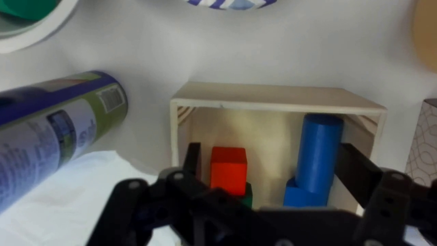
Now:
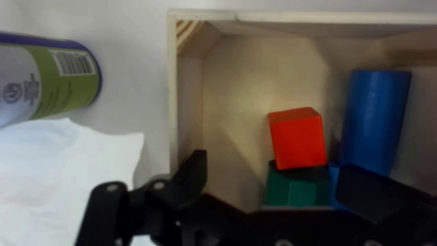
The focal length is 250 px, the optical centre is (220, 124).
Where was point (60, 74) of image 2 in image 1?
[106, 112]
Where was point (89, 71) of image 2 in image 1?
[121, 101]
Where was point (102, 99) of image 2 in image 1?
[127, 121]
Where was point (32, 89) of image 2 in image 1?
[92, 131]
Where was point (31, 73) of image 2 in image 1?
[91, 119]
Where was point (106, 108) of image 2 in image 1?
[131, 128]
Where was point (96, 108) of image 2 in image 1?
[122, 128]
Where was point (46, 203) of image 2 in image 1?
[74, 202]
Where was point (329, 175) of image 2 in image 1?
moved
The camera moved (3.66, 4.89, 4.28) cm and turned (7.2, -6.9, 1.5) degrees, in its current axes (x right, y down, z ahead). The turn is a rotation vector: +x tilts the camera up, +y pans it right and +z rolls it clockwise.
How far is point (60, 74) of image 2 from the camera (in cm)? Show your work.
In image 1: (106, 112)
Lens distortion: small
With the camera's turn undone = (106, 112) rotated by (-7.2, 6.9, -1.5) degrees = (141, 146)
Parallax in x = 141 − 60 = 81 px
Pixels from centre = 141 − 220 = -79 px
Depth = (focal length × move right − pixels from centre × move ahead) ÷ parallax = (250 × 3.66 − (-79) × 4.28) ÷ 81 = (915 − (-338.12)) ÷ 81 = 1253.12 ÷ 81 = 15.5 cm
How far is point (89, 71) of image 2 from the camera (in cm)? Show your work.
In image 1: (121, 101)
Lens distortion: small
With the camera's turn undone = (121, 101) rotated by (-7.2, 6.9, -1.5) degrees = (155, 135)
Parallax in x = 155 − 89 = 66 px
Pixels from centre = 155 − 220 = -65 px
Depth = (focal length × move right − pixels from centre × move ahead) ÷ parallax = (250 × 3.66 − (-65) × 4.28) ÷ 66 = (915 − (-278.2)) ÷ 66 = 1193.2 ÷ 66 = 18.1 cm
